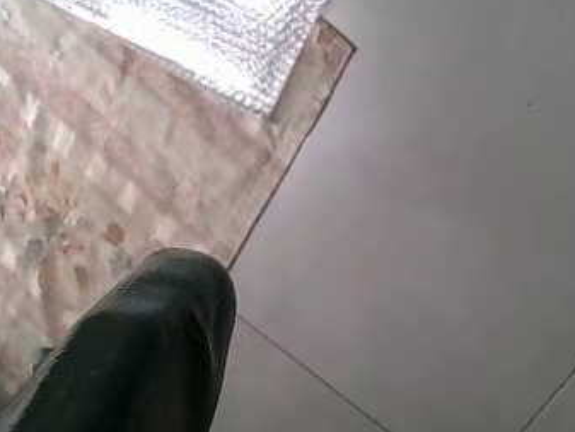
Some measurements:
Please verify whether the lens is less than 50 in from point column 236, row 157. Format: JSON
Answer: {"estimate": true}
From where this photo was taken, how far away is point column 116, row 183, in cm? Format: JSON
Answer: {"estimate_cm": 80.4}
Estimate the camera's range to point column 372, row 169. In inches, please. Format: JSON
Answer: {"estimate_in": 25.8}
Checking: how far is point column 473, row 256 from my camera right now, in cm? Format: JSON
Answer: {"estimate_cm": 62.6}
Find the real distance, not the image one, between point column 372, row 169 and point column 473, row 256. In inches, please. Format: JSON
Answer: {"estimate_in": 4.9}
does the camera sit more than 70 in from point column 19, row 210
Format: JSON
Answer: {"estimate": false}
